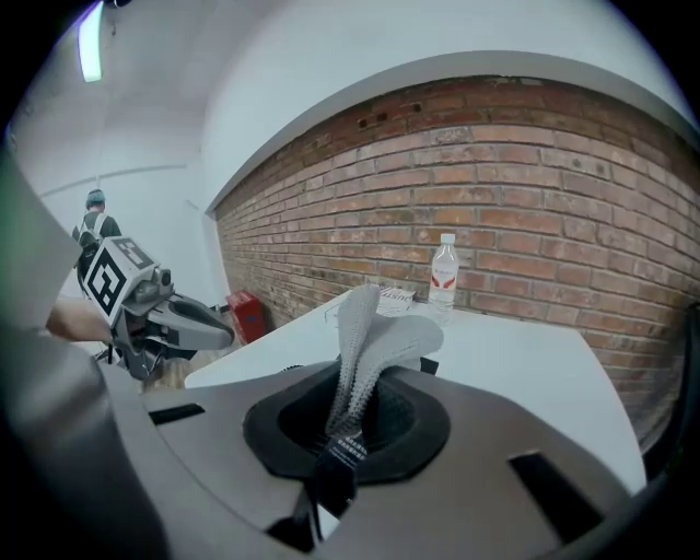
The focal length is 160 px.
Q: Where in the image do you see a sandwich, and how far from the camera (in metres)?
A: Not visible.
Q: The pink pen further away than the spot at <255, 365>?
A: Not visible.
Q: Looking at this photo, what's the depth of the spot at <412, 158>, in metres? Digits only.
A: 0.419
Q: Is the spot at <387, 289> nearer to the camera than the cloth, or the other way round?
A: cloth
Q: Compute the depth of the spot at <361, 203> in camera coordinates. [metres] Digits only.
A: 0.563
